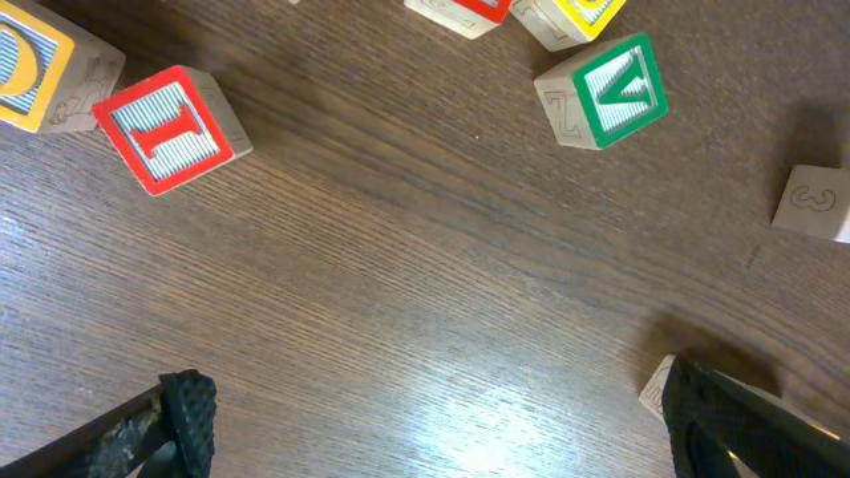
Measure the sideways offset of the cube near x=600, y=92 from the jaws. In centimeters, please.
6.1 right
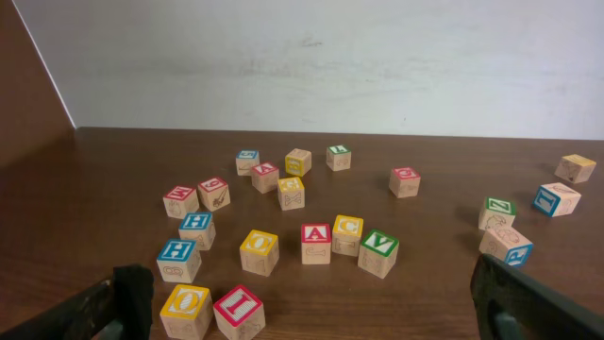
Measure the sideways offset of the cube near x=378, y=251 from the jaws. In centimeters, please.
7.5 right
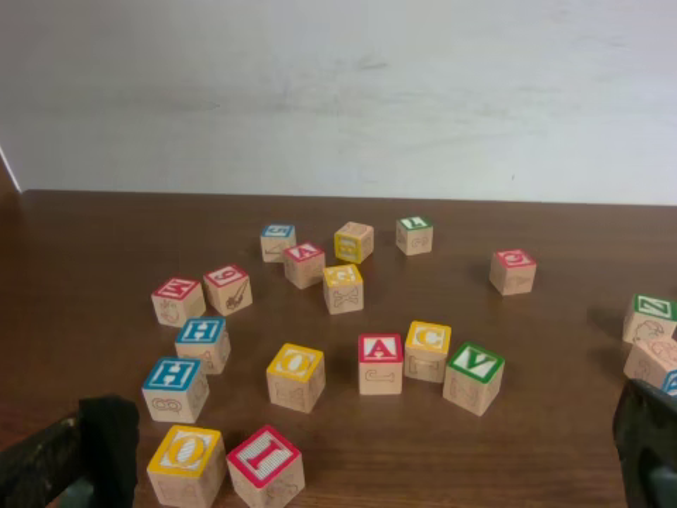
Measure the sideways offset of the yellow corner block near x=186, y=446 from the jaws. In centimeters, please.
9.7 left
